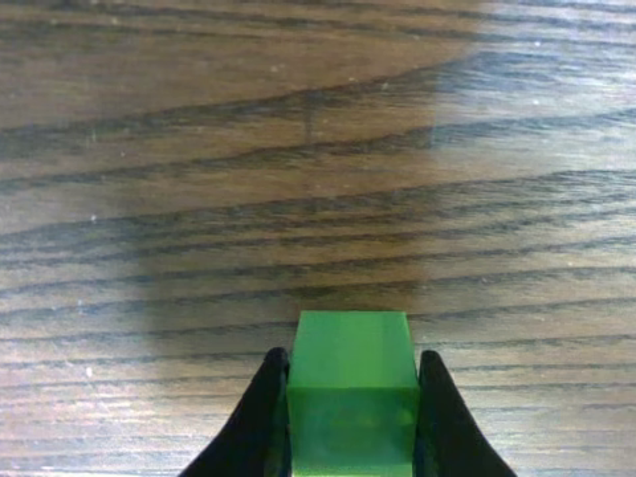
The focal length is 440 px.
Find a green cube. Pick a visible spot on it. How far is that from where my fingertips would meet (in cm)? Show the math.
Where the fingertips would meet: pixel (347, 376), depth ≈ 9.9 cm
Green cube: pixel (353, 388), depth ≈ 8.3 cm
Forward = object depth - fingertip depth = 8.3 - 9.9 = -1.6 cm
Right of the fingertips ≈ 0.1 cm
Down from the fingertips ≈ -0.3 cm
Total distance = sqrt(forward^2 + right^2 + down^2) = sqrt((-1.6)^2 + 0.1^2 + (-0.3)^2) = 1.6 cm
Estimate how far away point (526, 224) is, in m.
0.096
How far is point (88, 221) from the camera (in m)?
0.097
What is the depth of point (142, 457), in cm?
12.7
